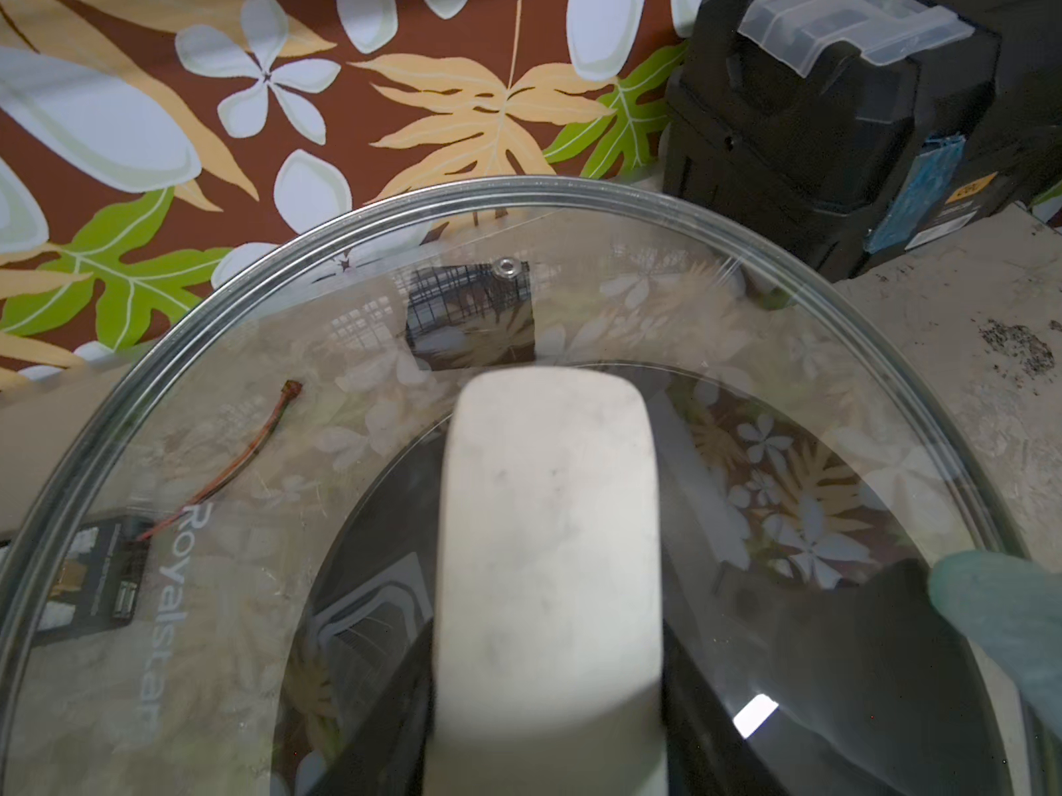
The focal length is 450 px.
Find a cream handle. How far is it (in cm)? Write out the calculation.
Pixel: (547, 551)
Endpoints: (436, 581), (660, 581)
Size in pixels = 660 − 436 = 224 px
True size ≈ 3.8 cm
Depth = focal length × true size ÷ size in pixels = 450 × 3.8 ÷ 224 = 7.6 cm
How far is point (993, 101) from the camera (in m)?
0.288
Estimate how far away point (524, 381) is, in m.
0.086
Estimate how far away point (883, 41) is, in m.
0.278
